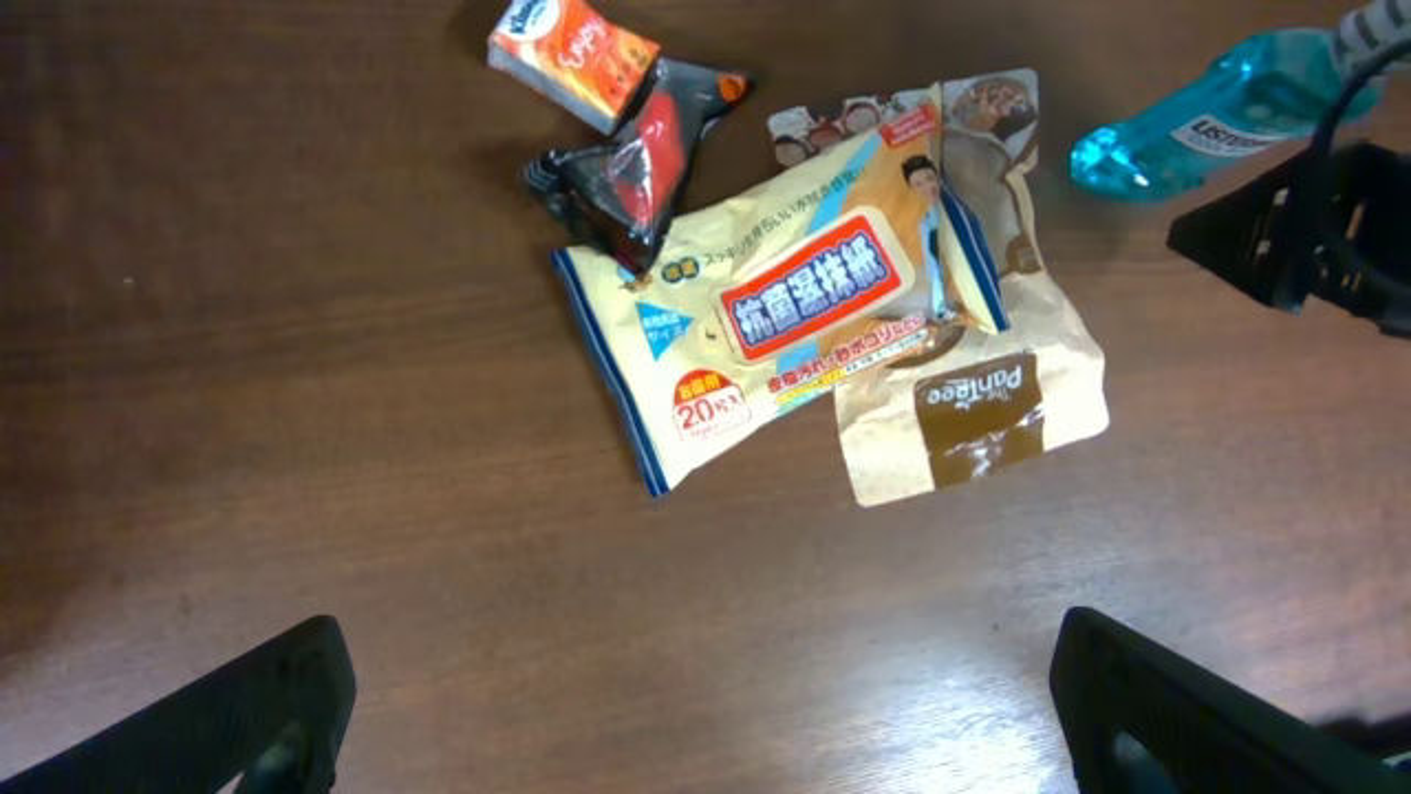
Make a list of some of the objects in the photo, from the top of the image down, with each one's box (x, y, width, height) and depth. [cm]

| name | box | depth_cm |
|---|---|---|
| orange snack packet | [487, 0, 172, 135] | 36.0 |
| black red candy wrapper | [525, 57, 227, 216] | 36.2 |
| beige brown snack bag | [836, 71, 273, 434] | 39.4 |
| white blue snack package | [553, 86, 446, 410] | 36.2 |

